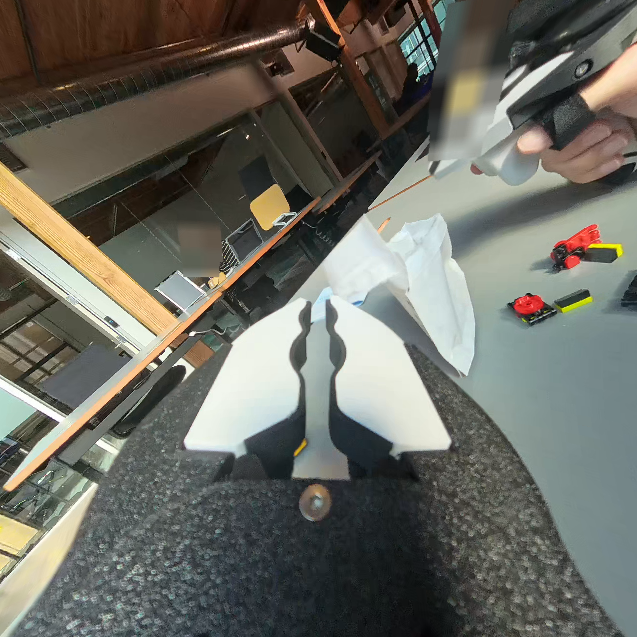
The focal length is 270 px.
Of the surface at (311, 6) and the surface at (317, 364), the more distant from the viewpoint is the surface at (311, 6).
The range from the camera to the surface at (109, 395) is 1.25 m.
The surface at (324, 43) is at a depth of 2.29 m.
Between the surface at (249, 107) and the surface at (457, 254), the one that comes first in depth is the surface at (457, 254).
